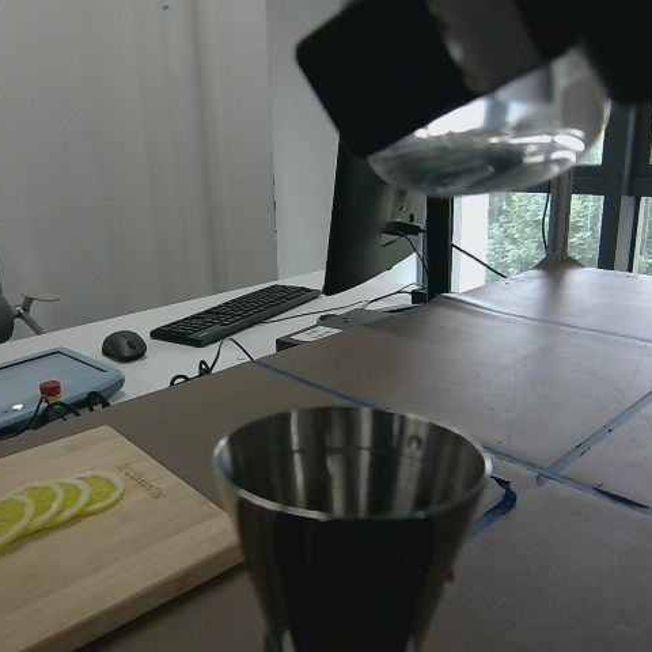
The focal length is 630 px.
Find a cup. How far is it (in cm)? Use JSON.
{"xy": [349, 501], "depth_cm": 18.0}
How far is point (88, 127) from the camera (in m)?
2.566
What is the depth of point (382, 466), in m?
0.177
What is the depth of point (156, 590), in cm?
38.4
